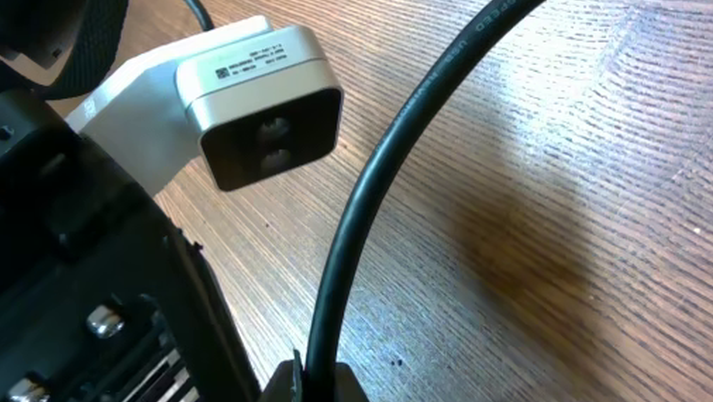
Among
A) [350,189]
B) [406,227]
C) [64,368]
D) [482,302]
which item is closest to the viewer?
[64,368]

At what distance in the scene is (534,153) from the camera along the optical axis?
16.6cm

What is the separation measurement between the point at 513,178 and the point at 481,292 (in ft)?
0.141

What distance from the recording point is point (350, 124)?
0.234 m

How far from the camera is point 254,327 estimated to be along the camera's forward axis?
10.55 inches

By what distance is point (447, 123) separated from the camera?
0.194m

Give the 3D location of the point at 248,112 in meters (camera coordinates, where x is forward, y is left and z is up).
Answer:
(0.107, 0.026, 0.021)

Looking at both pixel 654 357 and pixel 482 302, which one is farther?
pixel 482 302

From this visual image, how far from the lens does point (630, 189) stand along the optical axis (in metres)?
0.143

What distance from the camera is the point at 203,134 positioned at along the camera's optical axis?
0.106 meters

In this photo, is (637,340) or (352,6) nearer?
(637,340)

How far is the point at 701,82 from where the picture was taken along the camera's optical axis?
0.446ft

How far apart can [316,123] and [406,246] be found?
9.2cm

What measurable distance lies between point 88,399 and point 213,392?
2.9cm

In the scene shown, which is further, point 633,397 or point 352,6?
point 352,6

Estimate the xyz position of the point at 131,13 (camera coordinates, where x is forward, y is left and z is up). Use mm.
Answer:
(540, 274, 229)

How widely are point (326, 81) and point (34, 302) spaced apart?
0.271 ft

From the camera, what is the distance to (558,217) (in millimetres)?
157

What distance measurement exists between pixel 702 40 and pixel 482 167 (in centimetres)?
7.2

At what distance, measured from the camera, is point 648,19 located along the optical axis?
147 millimetres

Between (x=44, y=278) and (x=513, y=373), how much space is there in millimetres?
144

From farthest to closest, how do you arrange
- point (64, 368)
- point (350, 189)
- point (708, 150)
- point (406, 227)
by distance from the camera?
1. point (350, 189)
2. point (406, 227)
3. point (708, 150)
4. point (64, 368)

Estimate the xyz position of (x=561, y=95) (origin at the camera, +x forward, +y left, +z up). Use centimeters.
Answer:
(16.2, -6.9, 3.6)
